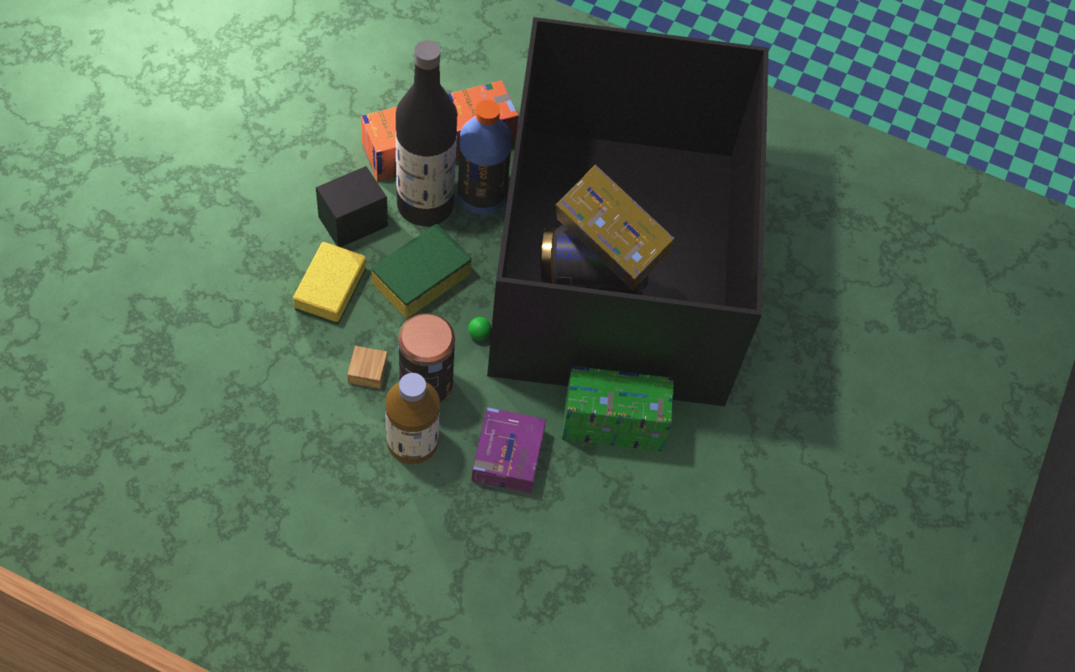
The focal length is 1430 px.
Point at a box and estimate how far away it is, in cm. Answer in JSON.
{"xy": [618, 408], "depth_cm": 168.6}
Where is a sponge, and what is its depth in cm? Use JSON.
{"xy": [329, 283], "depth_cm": 179.8}
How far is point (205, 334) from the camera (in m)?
1.78
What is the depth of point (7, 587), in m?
1.35
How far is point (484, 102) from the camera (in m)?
1.78
